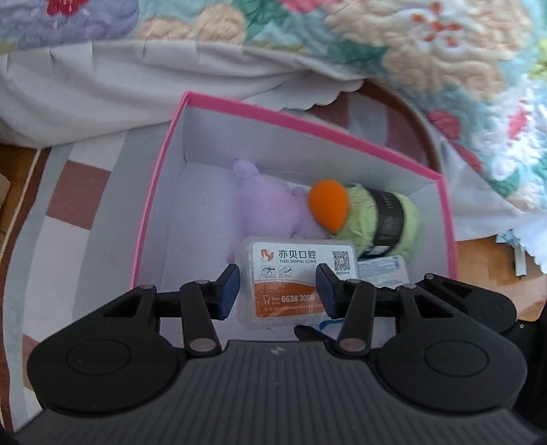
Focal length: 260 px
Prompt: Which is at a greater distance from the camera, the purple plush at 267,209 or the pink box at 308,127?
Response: purple plush

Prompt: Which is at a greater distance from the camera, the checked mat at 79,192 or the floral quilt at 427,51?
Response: checked mat

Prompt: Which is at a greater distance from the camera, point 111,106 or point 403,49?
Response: point 111,106

